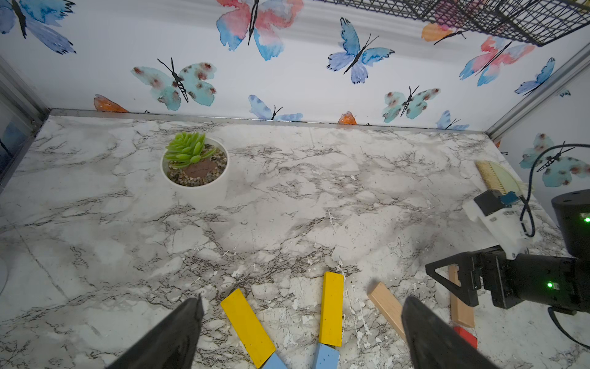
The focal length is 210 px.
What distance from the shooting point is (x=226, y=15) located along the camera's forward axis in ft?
1.137

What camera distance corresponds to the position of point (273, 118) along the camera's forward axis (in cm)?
52.1

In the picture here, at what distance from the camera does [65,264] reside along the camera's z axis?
28.0cm

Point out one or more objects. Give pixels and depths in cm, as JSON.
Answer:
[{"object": "succulent pot", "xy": [195, 165], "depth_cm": 29.7}, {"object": "yellow bars", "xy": [247, 327], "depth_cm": 27.4}]

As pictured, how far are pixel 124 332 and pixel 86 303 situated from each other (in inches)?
2.45

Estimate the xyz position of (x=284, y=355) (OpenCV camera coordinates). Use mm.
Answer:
(-19, 211, 279)

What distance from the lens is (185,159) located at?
283 mm

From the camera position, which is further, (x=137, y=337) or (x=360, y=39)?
(x=360, y=39)

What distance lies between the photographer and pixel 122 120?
1.351 feet

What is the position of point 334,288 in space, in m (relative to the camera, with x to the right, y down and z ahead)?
(0.056, 0.145, 0.318)

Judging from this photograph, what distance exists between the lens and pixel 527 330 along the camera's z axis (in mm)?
360

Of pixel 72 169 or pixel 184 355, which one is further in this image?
pixel 72 169

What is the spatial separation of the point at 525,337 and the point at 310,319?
1.253 ft

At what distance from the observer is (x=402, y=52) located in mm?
441

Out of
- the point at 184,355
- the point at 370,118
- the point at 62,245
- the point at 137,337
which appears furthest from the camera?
the point at 370,118

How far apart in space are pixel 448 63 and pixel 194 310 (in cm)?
64.3

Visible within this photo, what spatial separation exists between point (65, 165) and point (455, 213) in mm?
755

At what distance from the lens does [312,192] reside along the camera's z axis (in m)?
0.416
